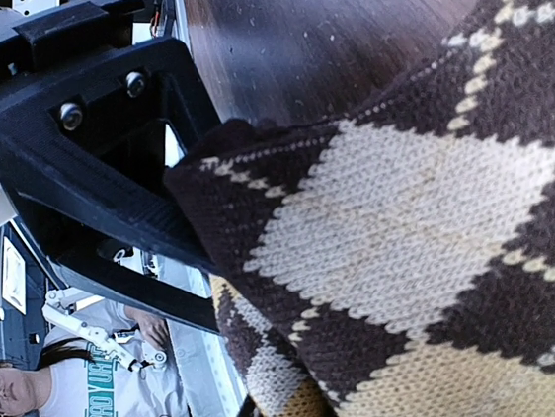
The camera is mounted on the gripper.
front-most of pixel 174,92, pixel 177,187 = Pixel 177,187
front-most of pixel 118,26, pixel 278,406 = Pixel 278,406
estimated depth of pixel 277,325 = 6.1 cm
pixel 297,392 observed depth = 6.4 cm
